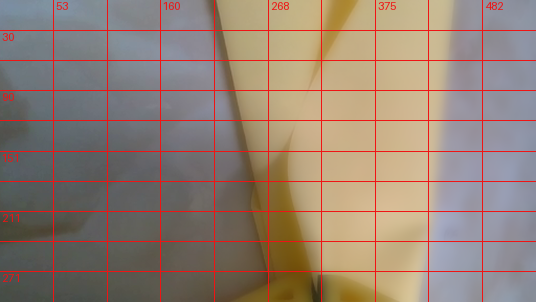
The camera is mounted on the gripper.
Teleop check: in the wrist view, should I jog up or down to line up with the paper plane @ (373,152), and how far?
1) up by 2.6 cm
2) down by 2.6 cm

1)

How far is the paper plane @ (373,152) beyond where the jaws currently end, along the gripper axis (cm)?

2.2 cm

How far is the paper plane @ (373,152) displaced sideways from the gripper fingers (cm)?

right by 1.4 cm

